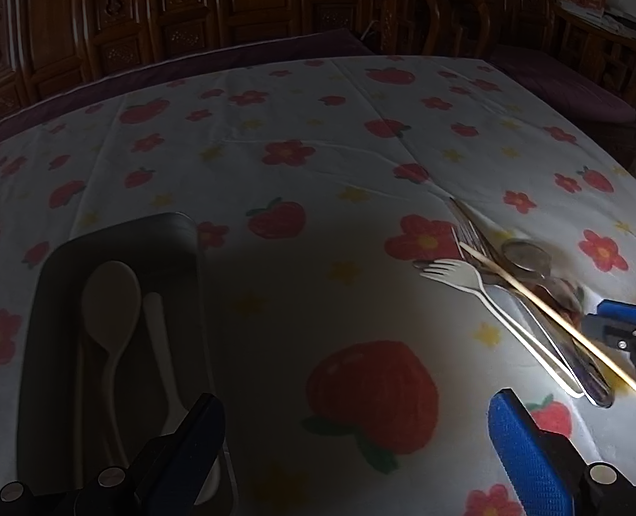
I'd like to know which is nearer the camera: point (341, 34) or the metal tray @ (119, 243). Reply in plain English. The metal tray @ (119, 243) is the nearer one.
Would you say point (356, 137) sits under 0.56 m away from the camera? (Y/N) Y
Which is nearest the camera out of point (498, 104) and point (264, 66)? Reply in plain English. The closer one is point (498, 104).
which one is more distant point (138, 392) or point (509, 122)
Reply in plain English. Point (509, 122), it's more distant.
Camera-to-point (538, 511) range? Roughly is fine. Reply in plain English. Maybe 0.07 m.
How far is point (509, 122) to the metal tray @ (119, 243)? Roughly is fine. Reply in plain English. The distance is about 0.49 m.
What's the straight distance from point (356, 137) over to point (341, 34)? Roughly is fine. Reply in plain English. About 0.90 m apart.
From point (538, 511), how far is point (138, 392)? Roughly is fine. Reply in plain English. It comes to 0.23 m.
